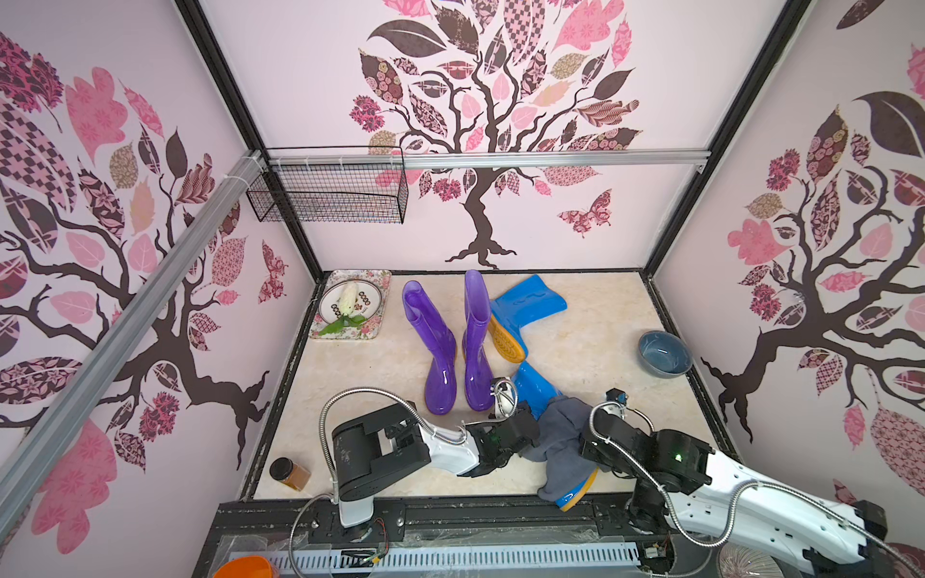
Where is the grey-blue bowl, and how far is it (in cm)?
(662, 354), 100.8 cm
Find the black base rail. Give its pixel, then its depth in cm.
(513, 524), 76.1 cm
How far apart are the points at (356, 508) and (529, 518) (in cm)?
38.8
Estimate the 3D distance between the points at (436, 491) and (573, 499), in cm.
30.2
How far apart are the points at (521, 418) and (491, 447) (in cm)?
8.3
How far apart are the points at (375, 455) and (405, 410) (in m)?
0.070
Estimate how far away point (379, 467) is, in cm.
45.3
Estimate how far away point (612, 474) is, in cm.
64.2
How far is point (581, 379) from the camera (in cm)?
96.8
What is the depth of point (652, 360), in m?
1.007
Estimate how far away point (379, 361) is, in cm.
100.6
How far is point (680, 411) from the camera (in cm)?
91.2
